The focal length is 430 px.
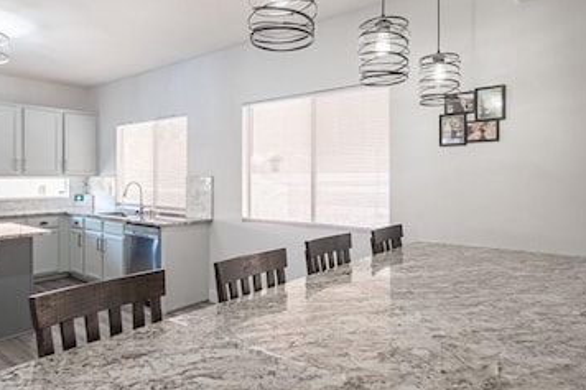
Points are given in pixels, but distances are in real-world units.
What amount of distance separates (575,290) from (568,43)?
1579 mm

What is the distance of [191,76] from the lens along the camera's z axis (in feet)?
15.5

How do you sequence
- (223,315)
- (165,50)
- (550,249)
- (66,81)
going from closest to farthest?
(223,315)
(550,249)
(165,50)
(66,81)

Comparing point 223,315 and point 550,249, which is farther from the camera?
point 550,249

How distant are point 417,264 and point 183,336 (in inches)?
60.1

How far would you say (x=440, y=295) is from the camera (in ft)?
5.99

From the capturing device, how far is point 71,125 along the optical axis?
570 centimetres

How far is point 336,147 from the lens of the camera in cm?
378

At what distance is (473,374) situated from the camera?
3.66 ft

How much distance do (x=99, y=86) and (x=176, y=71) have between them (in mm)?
1888

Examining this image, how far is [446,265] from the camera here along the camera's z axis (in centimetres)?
241

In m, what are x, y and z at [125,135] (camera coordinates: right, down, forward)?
(-2.36, -0.84, 5.70)

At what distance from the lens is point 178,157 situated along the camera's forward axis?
16.3 ft

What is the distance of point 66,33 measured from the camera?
3750 millimetres

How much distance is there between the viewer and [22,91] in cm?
540

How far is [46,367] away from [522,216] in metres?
2.82

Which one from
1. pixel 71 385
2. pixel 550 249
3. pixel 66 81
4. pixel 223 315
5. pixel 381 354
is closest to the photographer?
pixel 71 385

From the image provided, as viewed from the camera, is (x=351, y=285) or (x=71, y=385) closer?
(x=71, y=385)

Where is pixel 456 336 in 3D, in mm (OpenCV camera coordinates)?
(460, 409, 1365)

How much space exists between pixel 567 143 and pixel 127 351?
2.75 metres

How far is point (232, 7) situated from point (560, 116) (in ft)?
7.72

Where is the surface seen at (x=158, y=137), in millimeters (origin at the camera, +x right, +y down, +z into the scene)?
(-1724, -736, 5215)
